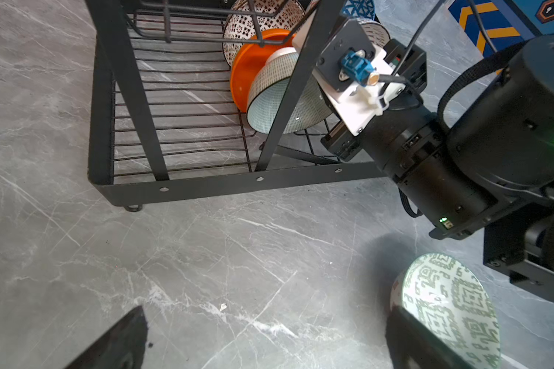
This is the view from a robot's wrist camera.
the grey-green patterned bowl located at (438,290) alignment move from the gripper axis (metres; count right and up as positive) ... [+0.214, -0.166]
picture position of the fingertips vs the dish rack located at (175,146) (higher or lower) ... lower
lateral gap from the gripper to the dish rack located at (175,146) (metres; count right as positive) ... -0.115
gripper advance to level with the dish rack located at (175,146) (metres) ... 0.242
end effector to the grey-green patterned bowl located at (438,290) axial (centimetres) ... 15.3
